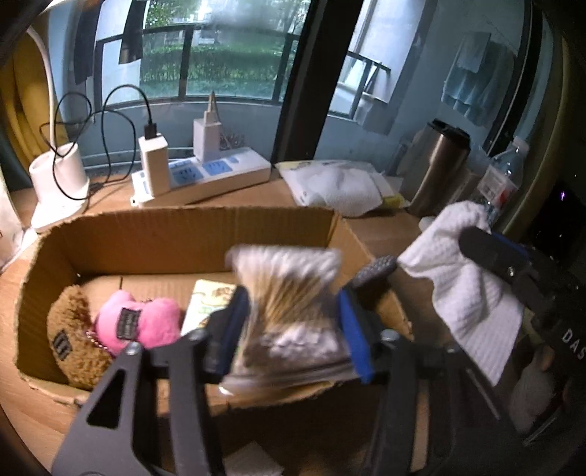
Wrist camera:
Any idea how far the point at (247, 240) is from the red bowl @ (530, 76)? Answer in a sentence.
No red bowl in view, so I can't say.

Where in the image can you see an open cardboard box?
(176, 234)

How far from the camera would you say the pink plush toy is? Tell me briefly.
Roughly 11.3 centimetres from the viewpoint.

Give a pixel on a flat printed packet, and its distance along the optical axis in centimetres.
(209, 304), 14.5 centimetres

Report the depth value at the point at (192, 192). Tell me briefly.
About 24.5 centimetres.

Compute the depth of the point at (353, 170) in camera coordinates. Answer in a sentence.
That's 32.0 centimetres.

